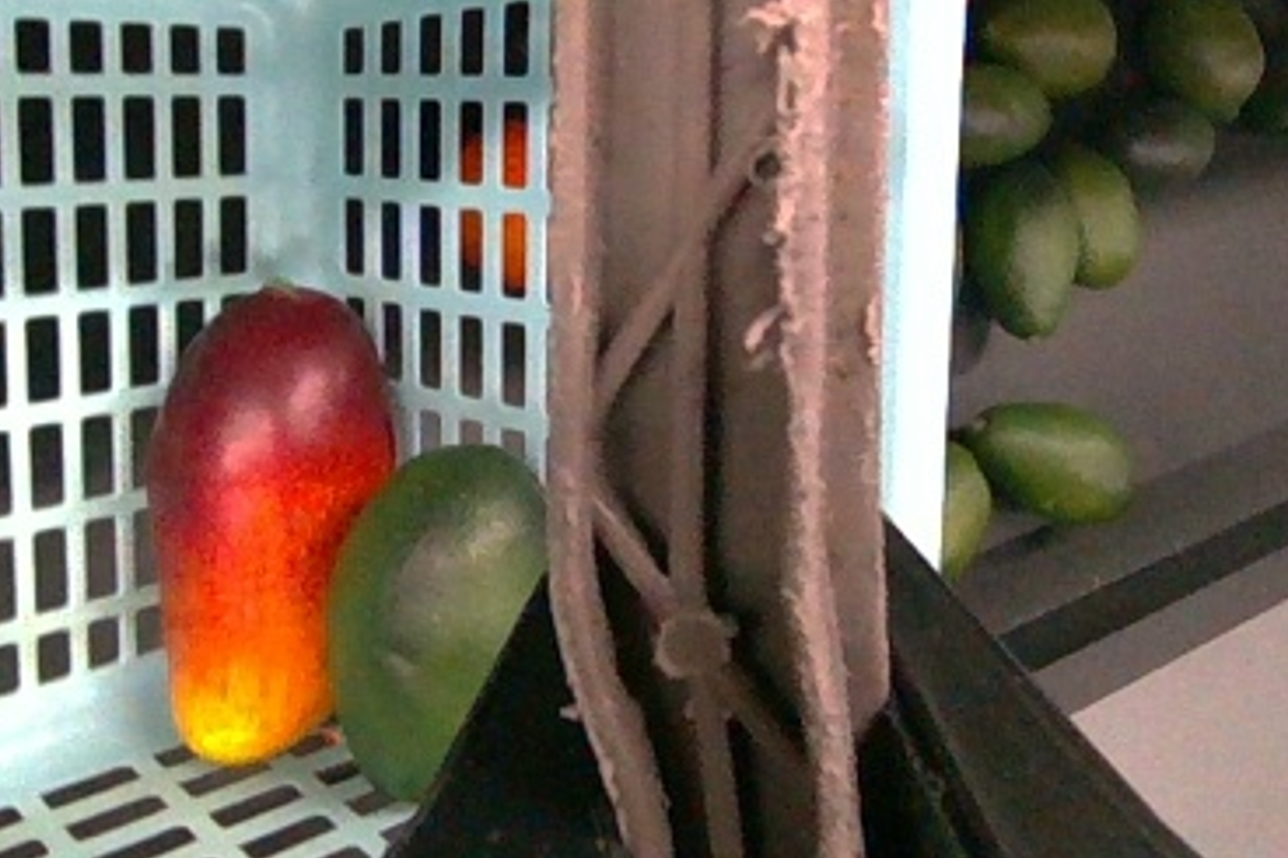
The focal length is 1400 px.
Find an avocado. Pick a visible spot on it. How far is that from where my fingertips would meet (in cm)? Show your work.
Where the fingertips would meet: at (707, 493), depth ≈ 10.2 cm
Avocado: at (1051, 457), depth ≈ 63.4 cm
Ahead = object depth − fingertip depth = 63.4 − 10.2 = 53.2 cm
Right of the fingertips ≈ 21.1 cm
Down from the fingertips ≈ 8.0 cm
Straight-line distance = √(ahead² + right² + down²) = √(53.2² + 21.1² + 8.0²) = 57.8 cm
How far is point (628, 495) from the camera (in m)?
0.073
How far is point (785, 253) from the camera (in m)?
0.067
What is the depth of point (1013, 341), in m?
0.674
